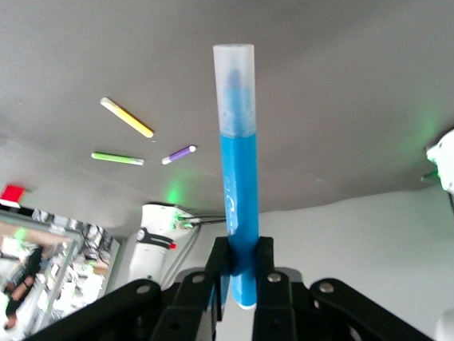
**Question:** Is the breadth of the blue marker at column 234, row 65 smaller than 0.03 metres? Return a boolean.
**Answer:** true

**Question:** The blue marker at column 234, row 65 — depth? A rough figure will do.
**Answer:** roughly 0.11 metres

